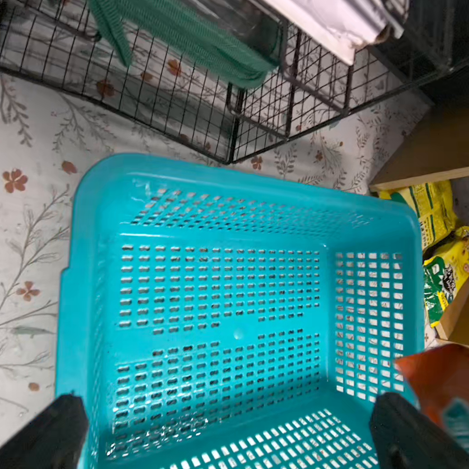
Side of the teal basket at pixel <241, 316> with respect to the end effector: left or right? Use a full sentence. From the hand's current position, the teal basket at pixel <241, 316> is to the right.
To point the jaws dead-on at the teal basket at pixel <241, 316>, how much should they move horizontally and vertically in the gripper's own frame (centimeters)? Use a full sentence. To line the gripper up with the teal basket at pixel <241, 316> in its own frame, it should move 2.0 cm right and 13.9 cm down.
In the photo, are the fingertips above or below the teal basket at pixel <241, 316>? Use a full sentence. The fingertips appear below the teal basket at pixel <241, 316> in the photo.
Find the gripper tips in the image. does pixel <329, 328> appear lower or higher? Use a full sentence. In the image, pixel <329, 328> appears higher than the gripper tips.
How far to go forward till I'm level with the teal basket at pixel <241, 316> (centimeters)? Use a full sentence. The teal basket at pixel <241, 316> lies ahead of the gripper tips, along the gripper axis, by 19.9 cm.
